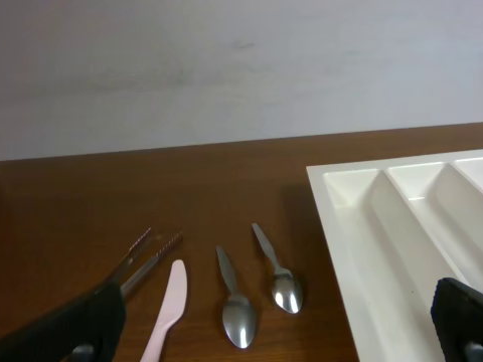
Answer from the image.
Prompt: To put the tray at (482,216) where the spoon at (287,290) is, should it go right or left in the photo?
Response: Left.

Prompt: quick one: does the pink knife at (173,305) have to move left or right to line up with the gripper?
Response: Right.

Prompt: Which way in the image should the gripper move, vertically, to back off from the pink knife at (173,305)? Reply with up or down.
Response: Up.

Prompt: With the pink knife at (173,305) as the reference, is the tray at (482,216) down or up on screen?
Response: Up.

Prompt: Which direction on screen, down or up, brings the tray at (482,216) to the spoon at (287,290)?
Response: Down.

